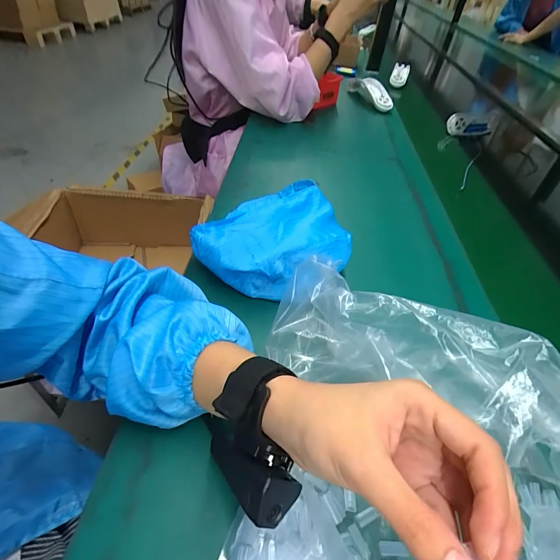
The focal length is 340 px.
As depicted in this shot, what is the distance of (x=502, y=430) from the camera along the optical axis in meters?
0.213

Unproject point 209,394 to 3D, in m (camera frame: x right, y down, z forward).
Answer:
(-0.051, 0.083, 0.243)

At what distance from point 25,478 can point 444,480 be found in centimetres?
40.0

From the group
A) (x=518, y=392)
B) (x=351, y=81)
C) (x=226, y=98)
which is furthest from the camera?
(x=351, y=81)

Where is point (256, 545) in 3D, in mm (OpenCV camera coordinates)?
(-16, 174, 220)

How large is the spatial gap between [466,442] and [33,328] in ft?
0.856

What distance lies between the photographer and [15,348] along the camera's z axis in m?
0.216

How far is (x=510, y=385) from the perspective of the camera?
21.7 centimetres

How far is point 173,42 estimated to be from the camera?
775mm

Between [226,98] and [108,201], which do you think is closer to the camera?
[108,201]

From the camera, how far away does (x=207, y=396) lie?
244 millimetres

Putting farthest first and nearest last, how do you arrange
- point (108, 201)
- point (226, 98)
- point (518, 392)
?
1. point (226, 98)
2. point (108, 201)
3. point (518, 392)

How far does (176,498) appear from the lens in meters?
0.252

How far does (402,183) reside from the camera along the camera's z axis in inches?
26.92

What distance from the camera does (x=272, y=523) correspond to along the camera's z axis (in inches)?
8.00

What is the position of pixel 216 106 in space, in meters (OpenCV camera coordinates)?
(-0.177, -0.480, 0.928)

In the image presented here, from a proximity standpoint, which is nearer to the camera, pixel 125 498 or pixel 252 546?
pixel 252 546

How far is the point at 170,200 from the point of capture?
0.749 m

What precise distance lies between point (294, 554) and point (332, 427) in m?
0.115

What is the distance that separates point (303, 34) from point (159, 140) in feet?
3.666

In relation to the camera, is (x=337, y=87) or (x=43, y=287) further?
(x=337, y=87)

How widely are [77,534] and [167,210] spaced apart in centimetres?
64.0

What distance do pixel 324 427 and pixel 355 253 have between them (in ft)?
1.915
